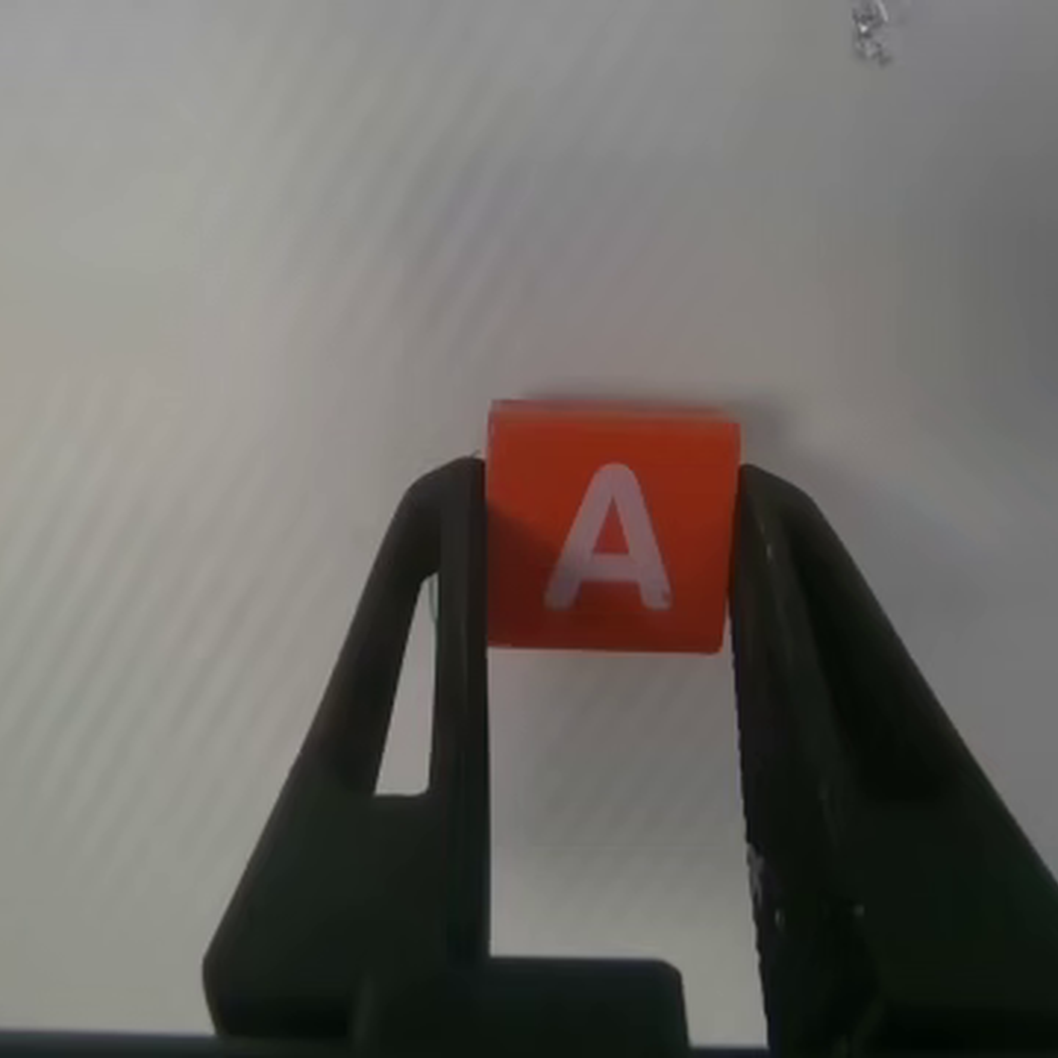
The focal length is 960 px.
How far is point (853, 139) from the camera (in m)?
0.122
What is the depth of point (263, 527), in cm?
13.2
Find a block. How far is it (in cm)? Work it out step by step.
Location: (606, 530)
Edge pixels: (605, 651), (615, 404)
Apparent size = sqrt((615 - 605)^2 + (651 - 404)^2) = 247 px
Real size ≈ 3.0 cm
Depth = focal length * real size / apparent size = 960 * 3.0 / 247 = 11.7 cm
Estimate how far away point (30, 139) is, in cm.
11.9
